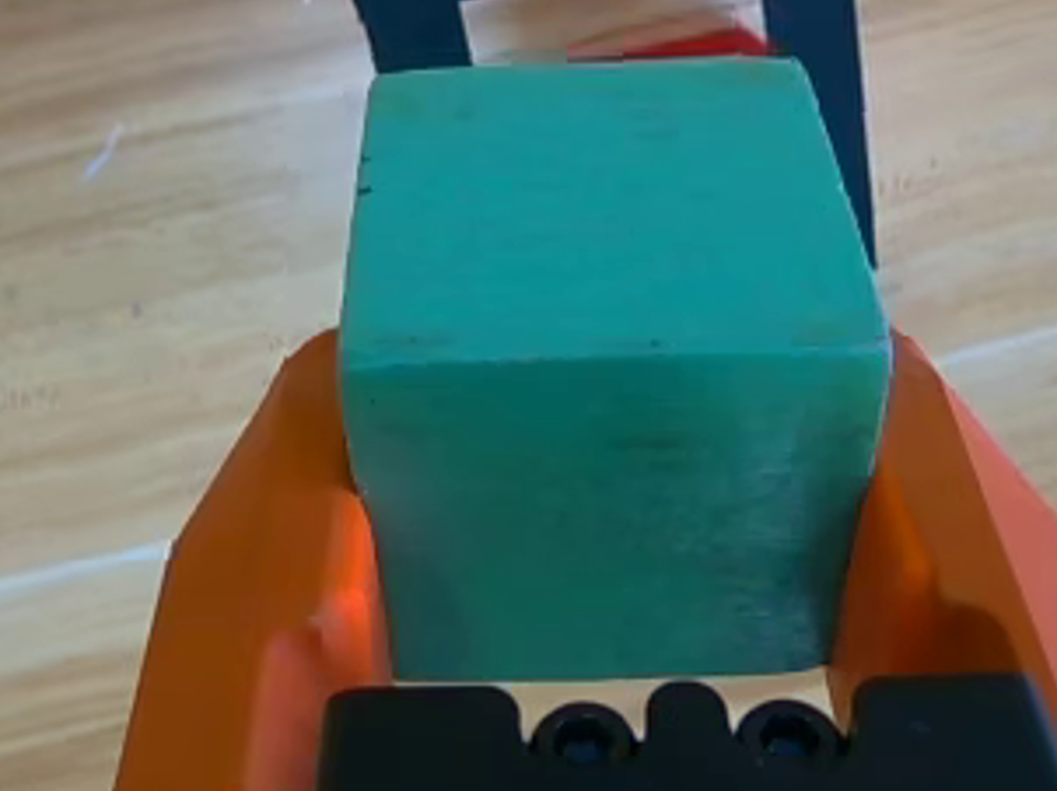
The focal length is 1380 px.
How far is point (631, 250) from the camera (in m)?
0.109
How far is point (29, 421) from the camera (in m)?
0.310
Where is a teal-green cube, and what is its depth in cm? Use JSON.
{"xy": [617, 348], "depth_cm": 10.1}
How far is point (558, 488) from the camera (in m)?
0.108
